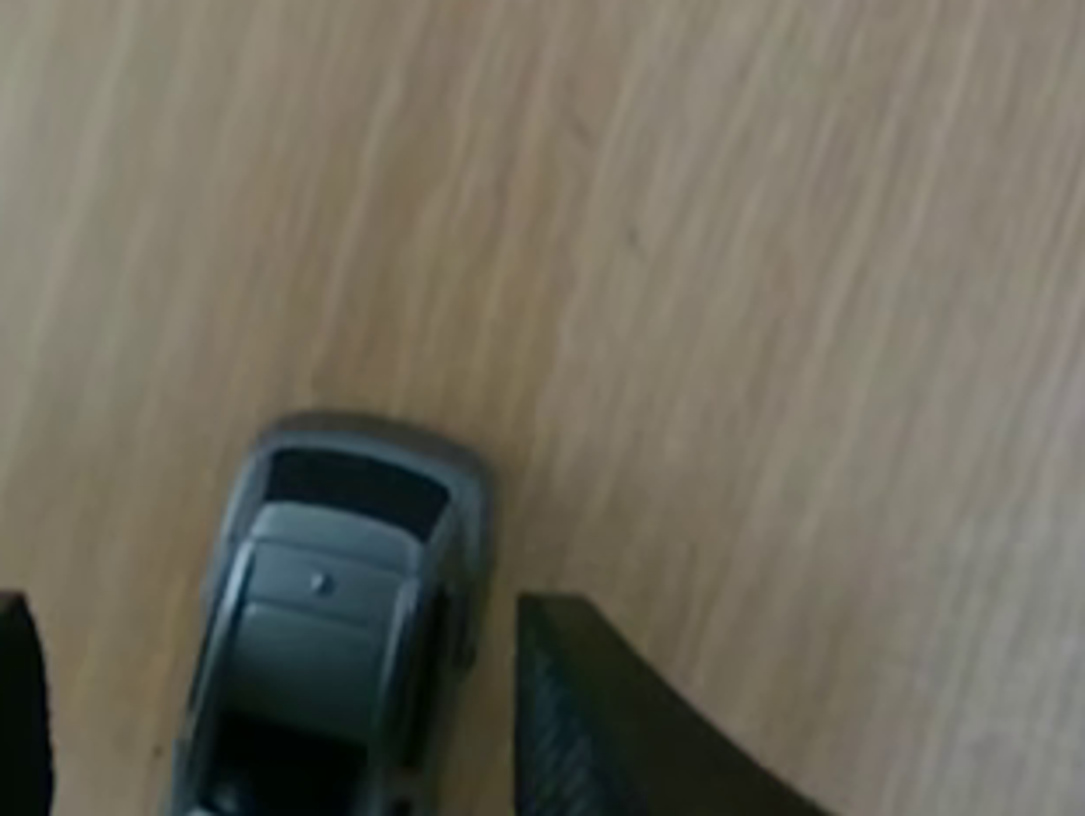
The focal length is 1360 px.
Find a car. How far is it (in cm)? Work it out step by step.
Position in the image: (348, 576)
Edge pixels: (182, 734), (433, 785)
Size in pixels = √((433 - 182)² + (785 - 734)²) = 256 px
Real size ≈ 2.4 cm
Distance = focal length · real size / size in pixels = 1360 · 2.4 / 256 = 12.8 cm
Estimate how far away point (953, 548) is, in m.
0.138
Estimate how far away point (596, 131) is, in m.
0.144
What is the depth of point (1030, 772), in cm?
13.6
